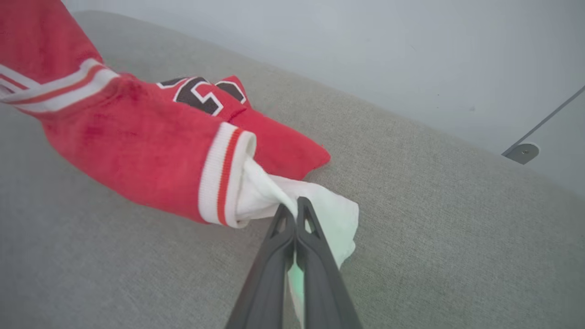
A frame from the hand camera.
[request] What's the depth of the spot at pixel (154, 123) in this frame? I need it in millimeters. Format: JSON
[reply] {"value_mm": 113}
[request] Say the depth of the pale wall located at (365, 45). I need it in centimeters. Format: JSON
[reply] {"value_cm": 41.1}
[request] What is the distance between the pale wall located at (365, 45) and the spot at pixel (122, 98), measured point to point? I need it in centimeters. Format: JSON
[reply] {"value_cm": 41.5}
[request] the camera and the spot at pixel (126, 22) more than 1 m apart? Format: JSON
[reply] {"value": false}
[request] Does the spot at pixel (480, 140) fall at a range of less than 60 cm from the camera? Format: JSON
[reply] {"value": true}
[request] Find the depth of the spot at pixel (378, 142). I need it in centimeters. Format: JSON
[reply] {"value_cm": 27.7}
